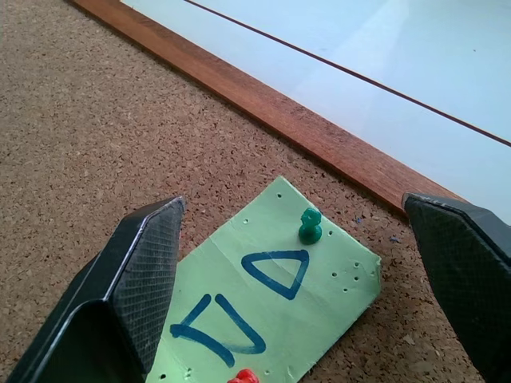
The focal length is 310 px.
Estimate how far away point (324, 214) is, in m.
0.116
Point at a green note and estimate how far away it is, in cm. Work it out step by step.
Pixel: (270, 314)
Opposite edges: (191, 253), (311, 365)
Span in the image = √((311 - 191)² + (365 - 253)²) = 164 px
Real span ≈ 5.3 cm
Distance = focal length × real span / span in the image = 310 × 5.3 / 164 = 10.0 cm
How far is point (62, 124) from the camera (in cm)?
14.7
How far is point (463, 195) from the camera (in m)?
0.112
